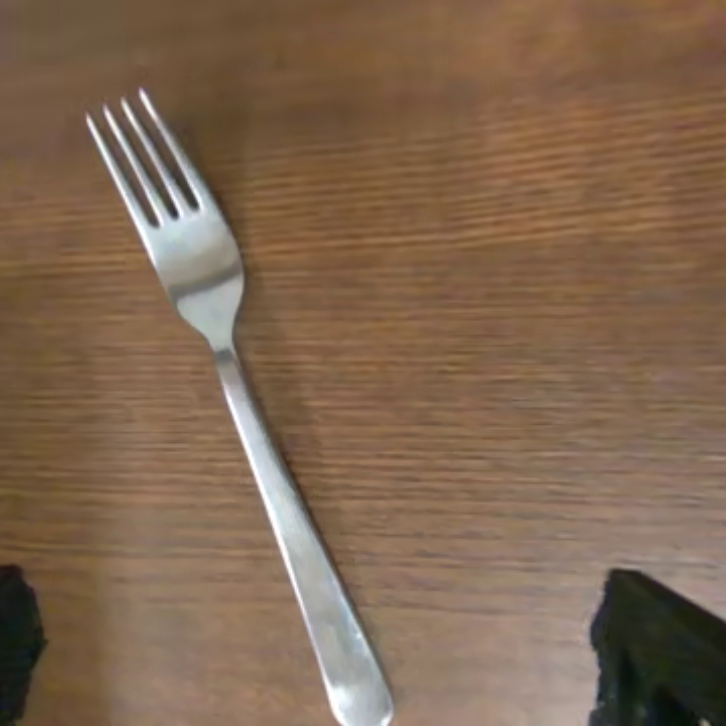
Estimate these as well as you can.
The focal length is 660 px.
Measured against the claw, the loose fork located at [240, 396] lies left.
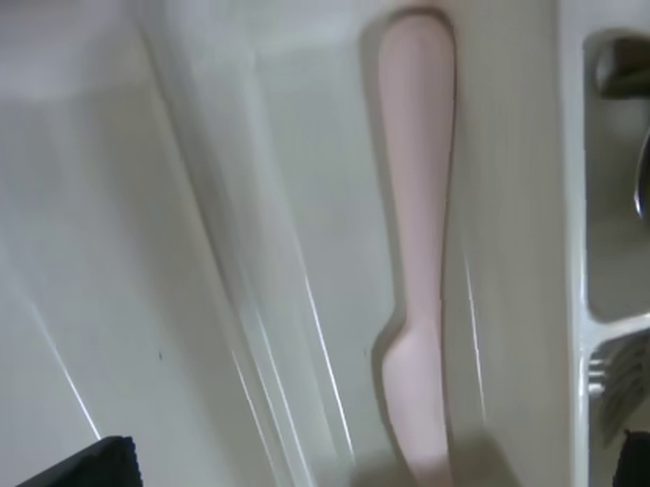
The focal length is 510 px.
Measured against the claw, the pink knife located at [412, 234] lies right.
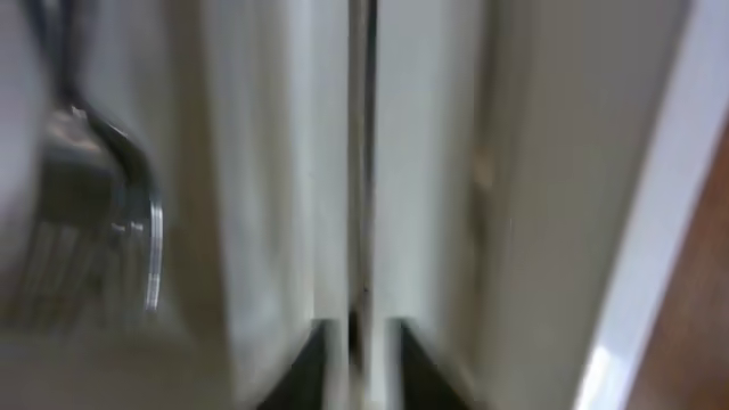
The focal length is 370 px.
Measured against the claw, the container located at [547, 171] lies right.
